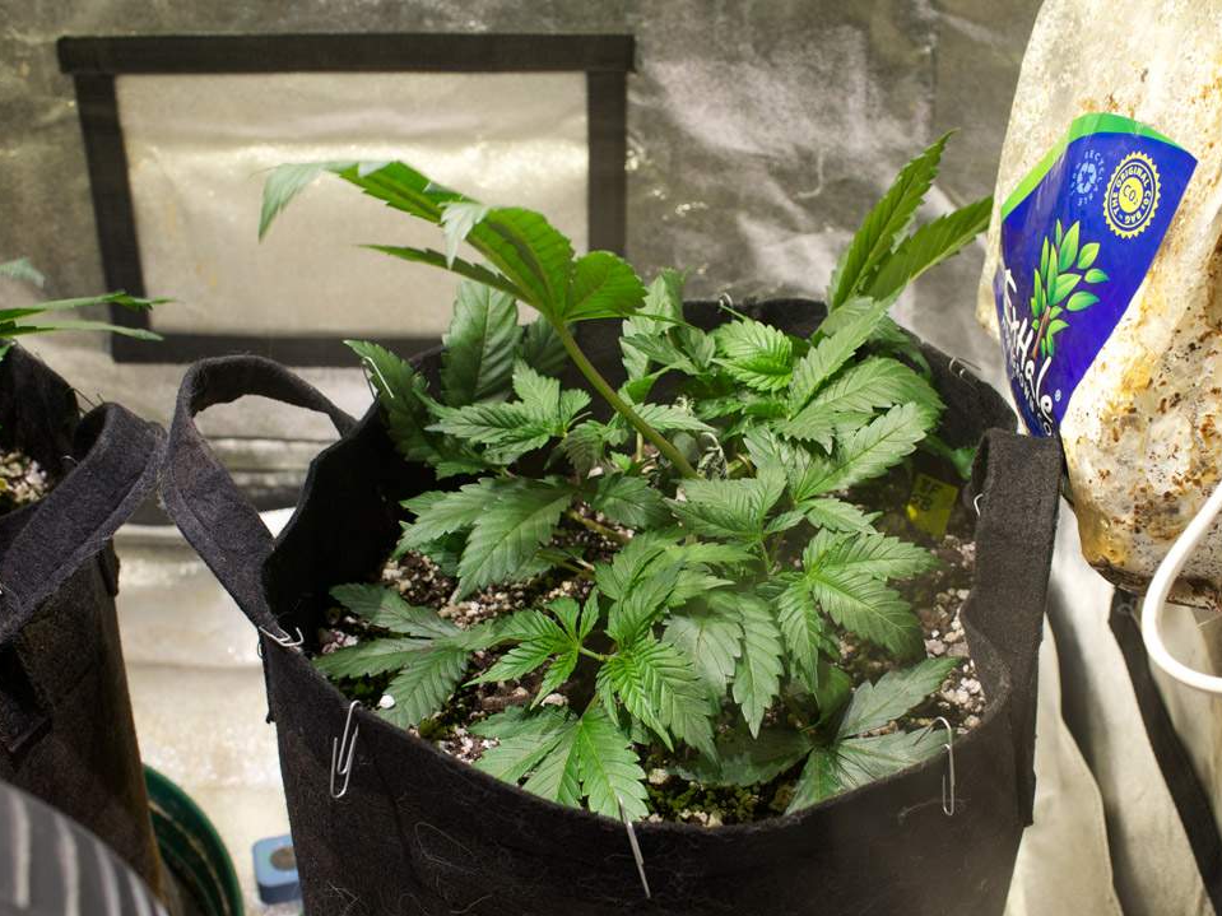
how long is the black window frame at (329, 60)

355 mm

Could a parallel gripper set to 38 mm close around the blue product label at (1079, 254)? Return a boolean.

false

I'm trying to tell which is farther from the camera, the black window frame at (329, 60) or the fabric pot handle at (1021, 558).

the black window frame

The cannabis plant at (665, 505) width?

345 mm

What is the Euclidean distance between the blue product label at (1079, 254) and the cannabis plant at (665, 505)?

213 mm

